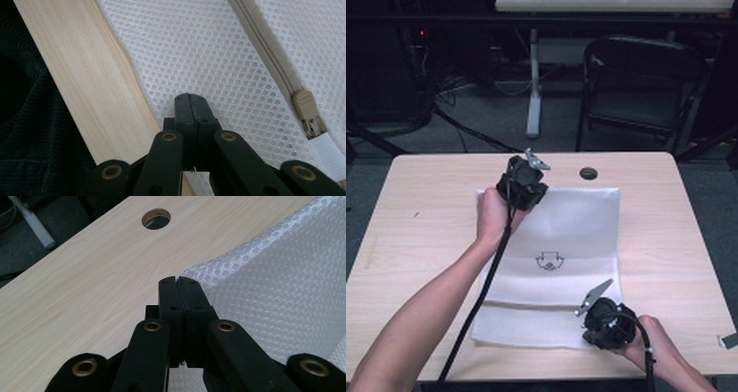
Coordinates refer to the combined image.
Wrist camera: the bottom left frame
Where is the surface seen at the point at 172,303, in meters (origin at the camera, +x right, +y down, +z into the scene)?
(-0.001, 0.004, 0.090)

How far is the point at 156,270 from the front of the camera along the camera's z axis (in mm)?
303

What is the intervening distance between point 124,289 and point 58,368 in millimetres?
131

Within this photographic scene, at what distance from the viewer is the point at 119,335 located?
263 mm

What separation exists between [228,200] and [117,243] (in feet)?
0.652

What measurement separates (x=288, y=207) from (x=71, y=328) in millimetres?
370

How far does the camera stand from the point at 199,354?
85 mm

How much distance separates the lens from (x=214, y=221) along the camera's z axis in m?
0.335

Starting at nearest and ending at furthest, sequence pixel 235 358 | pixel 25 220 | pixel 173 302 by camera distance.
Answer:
pixel 235 358, pixel 173 302, pixel 25 220

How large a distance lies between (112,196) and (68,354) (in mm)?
1298

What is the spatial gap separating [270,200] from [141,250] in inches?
8.76

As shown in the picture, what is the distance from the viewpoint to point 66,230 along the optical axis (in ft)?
4.375

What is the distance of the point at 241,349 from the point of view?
0.063 meters

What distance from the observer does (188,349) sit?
0.085m

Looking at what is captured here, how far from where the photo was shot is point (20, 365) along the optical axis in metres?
0.259

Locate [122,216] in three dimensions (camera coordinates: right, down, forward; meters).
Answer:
(-0.089, -0.138, 0.366)

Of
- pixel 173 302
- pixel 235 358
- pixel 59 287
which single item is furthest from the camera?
pixel 59 287

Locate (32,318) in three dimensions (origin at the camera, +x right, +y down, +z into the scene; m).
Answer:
(-0.202, 0.035, 0.289)

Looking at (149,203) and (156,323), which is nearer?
(156,323)

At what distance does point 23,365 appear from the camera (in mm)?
258

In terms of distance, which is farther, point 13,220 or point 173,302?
point 13,220

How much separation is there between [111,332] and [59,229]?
53.48 inches
